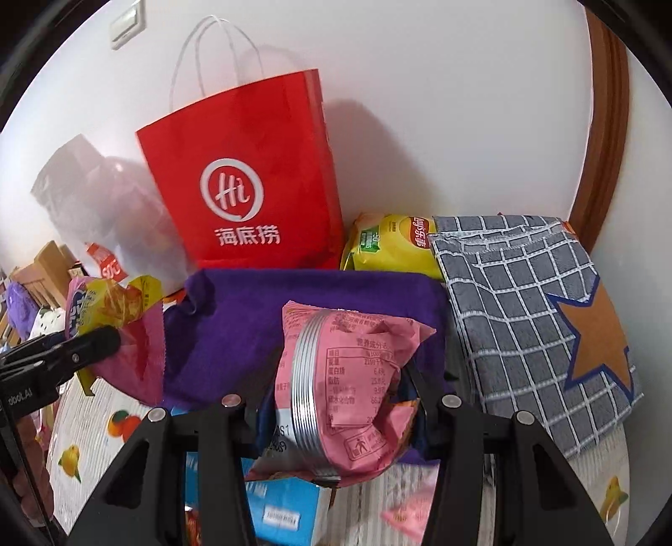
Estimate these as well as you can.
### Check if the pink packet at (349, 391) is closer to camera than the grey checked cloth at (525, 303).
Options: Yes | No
Yes

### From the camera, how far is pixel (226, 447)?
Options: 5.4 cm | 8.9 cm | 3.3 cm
5.4 cm

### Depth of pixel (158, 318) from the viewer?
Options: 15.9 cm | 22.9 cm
15.9 cm

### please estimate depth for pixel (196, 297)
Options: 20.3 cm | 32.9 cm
32.9 cm

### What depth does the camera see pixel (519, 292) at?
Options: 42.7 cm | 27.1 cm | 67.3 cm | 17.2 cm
27.1 cm

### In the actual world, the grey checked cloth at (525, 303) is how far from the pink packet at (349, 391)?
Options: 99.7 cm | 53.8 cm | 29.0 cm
29.0 cm

